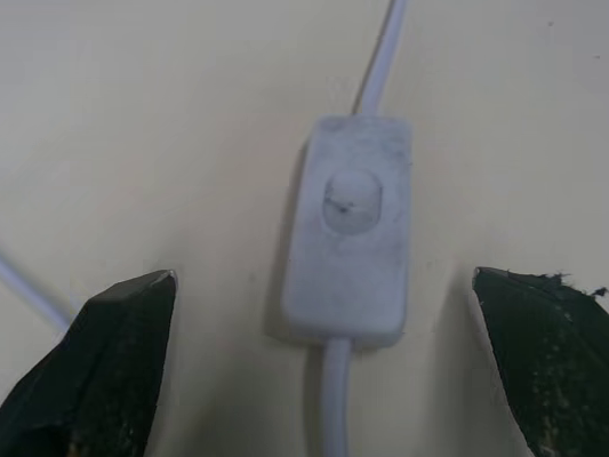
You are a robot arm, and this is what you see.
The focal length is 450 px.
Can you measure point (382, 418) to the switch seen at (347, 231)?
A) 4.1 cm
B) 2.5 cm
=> A) 4.1 cm
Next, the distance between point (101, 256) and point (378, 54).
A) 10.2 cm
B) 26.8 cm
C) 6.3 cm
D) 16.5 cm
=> A) 10.2 cm
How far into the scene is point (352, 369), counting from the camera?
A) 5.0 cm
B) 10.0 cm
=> B) 10.0 cm
